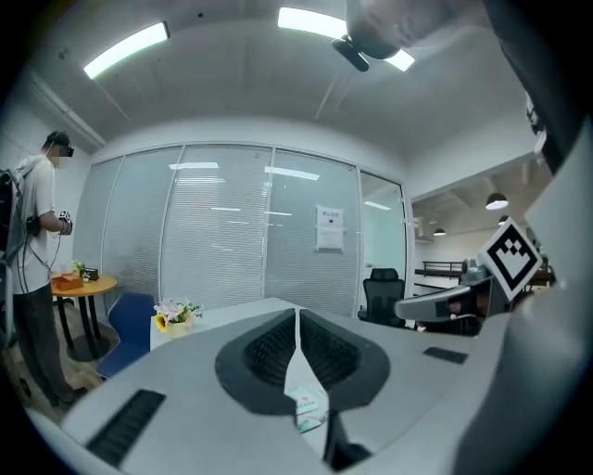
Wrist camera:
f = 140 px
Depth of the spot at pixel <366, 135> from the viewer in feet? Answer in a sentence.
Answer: The camera is 6.2 feet from the spot at pixel <366, 135>.
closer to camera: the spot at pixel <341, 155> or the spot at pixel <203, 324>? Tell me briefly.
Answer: The spot at pixel <203, 324>.
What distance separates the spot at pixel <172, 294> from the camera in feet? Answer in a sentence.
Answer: The camera is 3.7 feet from the spot at pixel <172, 294>.
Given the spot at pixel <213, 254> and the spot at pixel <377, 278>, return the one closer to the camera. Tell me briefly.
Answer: The spot at pixel <213, 254>.
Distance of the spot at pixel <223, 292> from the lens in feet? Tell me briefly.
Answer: Estimated at 4.2 feet.
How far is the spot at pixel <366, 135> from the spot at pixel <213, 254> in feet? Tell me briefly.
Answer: Around 9.3 feet.
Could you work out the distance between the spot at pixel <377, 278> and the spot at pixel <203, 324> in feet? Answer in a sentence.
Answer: I get 6.2 feet.
